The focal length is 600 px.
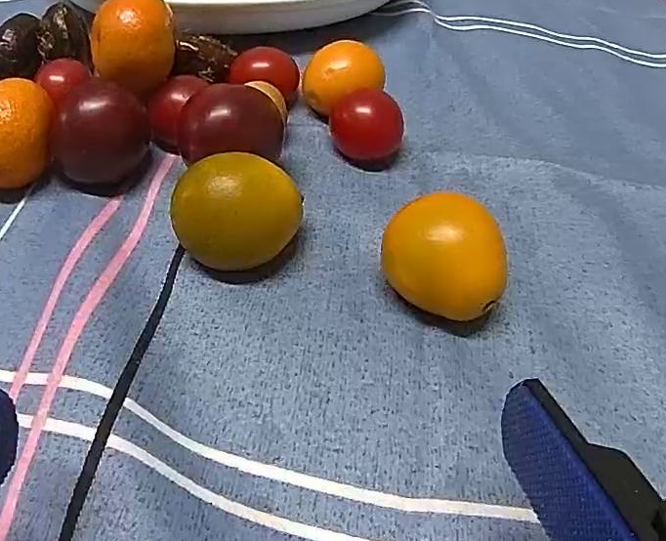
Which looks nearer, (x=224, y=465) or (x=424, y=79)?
(x=224, y=465)

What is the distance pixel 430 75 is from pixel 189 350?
194mm

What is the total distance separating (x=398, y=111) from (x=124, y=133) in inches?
4.19

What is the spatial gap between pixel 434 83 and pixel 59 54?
0.609 feet

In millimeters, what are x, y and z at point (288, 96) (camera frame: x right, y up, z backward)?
(-19, 76, -256)

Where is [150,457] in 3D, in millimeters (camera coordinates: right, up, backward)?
(-43, -46, -137)

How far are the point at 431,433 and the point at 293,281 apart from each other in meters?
0.067

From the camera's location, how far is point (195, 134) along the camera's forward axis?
19.9 cm

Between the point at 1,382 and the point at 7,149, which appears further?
the point at 7,149

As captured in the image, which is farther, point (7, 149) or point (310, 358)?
point (7, 149)

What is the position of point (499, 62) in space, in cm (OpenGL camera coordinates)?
(9.5, 11.3, -31.2)

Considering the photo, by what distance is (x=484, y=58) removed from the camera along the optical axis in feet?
1.025

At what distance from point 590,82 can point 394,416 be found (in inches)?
9.42

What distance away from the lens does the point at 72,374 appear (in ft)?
0.486

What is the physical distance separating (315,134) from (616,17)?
282 mm

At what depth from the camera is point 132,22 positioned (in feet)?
0.683

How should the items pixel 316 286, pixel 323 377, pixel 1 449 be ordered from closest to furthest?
pixel 1 449, pixel 323 377, pixel 316 286

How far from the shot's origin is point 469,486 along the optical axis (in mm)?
148

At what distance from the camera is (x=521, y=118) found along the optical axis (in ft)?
0.894

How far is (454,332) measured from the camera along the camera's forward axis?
18.5cm

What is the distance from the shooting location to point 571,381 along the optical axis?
17.3 cm

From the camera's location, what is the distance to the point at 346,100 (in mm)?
233

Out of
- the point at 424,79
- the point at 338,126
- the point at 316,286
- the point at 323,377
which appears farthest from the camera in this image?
the point at 424,79
